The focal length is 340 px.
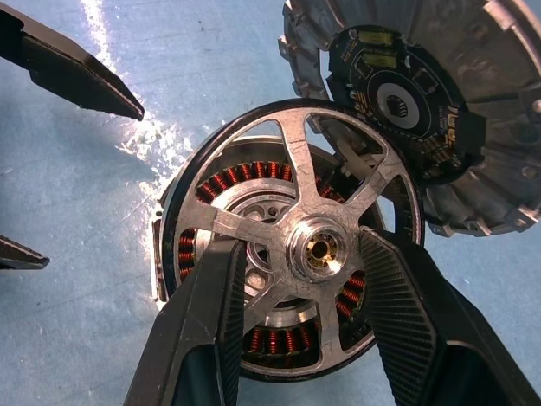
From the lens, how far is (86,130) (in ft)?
0.585

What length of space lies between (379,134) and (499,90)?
1.19 inches

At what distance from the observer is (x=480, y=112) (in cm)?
8.1

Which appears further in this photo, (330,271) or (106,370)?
(106,370)

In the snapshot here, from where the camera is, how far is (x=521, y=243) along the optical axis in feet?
0.679

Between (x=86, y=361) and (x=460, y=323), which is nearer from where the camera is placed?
(x=460, y=323)

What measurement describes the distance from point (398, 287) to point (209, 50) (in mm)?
200

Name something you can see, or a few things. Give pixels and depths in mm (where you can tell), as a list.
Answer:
- grey lid [476, 63]: 74 mm
- spoked rotor [286, 166]

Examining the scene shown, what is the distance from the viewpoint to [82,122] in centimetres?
18.0

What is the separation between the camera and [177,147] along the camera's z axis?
0.609 feet

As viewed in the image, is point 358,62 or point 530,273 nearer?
point 358,62

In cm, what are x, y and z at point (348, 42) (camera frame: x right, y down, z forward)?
(2.3, -4.6, 9.9)

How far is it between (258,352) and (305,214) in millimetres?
44

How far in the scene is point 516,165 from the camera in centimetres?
8.0

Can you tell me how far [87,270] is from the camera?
0.149m

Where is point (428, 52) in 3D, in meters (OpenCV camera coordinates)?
(0.037, -0.036, 0.081)

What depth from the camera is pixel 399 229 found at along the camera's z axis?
11.2 cm

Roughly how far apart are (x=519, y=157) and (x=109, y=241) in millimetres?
155
